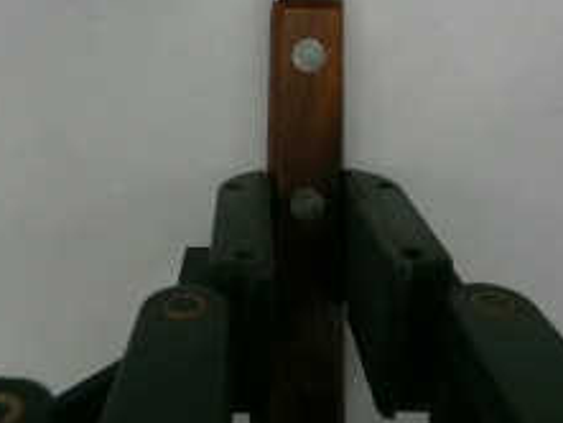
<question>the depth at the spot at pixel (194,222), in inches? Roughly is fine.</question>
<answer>approx. 4 in</answer>
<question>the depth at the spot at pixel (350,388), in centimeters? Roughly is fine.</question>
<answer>approx. 11 cm</answer>
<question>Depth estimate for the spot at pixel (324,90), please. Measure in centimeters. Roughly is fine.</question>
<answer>approx. 9 cm</answer>
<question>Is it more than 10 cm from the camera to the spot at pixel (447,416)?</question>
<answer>no</answer>
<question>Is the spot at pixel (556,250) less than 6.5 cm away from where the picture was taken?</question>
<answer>no</answer>
